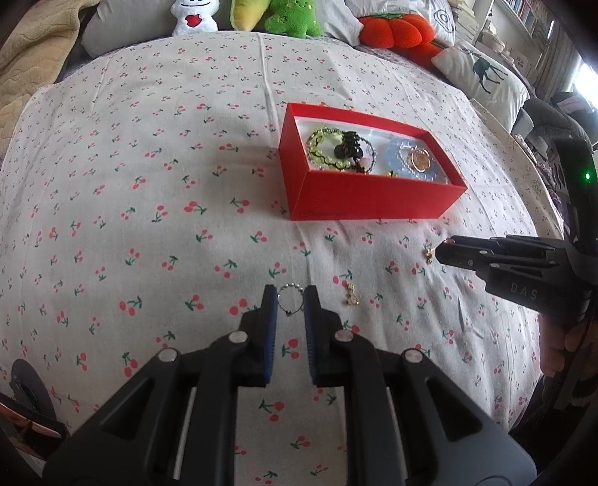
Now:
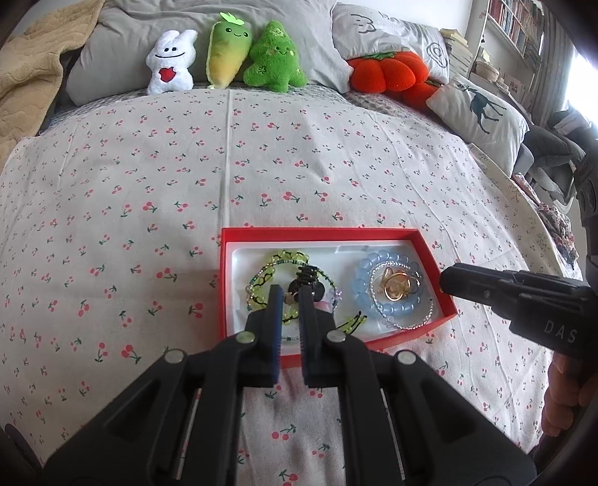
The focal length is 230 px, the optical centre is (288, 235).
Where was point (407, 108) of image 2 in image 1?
[414, 63]
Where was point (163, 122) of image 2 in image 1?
[202, 53]
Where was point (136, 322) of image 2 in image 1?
[200, 183]
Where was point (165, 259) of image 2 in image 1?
[224, 139]
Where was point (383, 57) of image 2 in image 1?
[392, 17]
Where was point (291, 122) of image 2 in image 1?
[316, 58]
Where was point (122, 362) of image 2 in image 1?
[184, 217]
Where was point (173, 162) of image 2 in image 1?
[216, 80]
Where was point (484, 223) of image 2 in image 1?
[483, 159]
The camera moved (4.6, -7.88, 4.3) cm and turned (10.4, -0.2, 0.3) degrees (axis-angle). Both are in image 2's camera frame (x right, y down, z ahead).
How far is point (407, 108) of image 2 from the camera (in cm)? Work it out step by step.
Same point in image 1: (414, 63)
Lens distortion: too large to triangulate
Depth by eye ≈ 63.6 cm
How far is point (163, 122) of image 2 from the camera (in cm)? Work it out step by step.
Same point in image 1: (202, 53)
Lens distortion: too large to triangulate
Depth by eye ≈ 28.4 cm
